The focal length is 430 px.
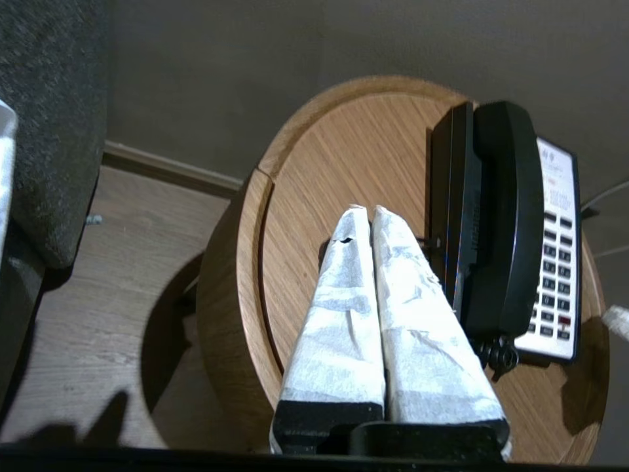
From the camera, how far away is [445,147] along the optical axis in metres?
0.387

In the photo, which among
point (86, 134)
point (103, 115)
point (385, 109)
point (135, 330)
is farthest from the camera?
point (135, 330)

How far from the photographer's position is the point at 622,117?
58.0cm

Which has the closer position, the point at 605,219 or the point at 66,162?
the point at 66,162

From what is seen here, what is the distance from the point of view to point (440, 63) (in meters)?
0.530

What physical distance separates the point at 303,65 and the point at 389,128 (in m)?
0.220

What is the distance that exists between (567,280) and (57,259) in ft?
2.043

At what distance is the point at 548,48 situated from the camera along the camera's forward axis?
48.7cm

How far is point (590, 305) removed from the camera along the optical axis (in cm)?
44.8

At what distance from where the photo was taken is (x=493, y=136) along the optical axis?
1.162ft

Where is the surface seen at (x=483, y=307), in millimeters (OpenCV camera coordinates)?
(128, 54, 316)

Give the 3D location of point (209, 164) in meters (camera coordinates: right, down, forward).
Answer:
(-0.204, -0.140, 0.847)

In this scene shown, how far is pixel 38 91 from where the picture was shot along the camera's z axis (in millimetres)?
309

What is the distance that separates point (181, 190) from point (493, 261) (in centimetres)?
76.1

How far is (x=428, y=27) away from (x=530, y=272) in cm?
31.8

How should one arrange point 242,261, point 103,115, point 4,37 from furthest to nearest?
point 103,115 > point 242,261 > point 4,37

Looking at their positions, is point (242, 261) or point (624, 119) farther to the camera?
point (624, 119)

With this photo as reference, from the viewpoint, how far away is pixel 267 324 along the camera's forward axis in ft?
0.969

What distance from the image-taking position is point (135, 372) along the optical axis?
0.805 meters

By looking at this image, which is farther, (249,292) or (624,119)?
(624,119)

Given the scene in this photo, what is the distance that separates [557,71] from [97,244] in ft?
2.694

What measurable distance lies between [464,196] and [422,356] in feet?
0.978

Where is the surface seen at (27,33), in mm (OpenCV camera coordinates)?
(-169, -120, 257)
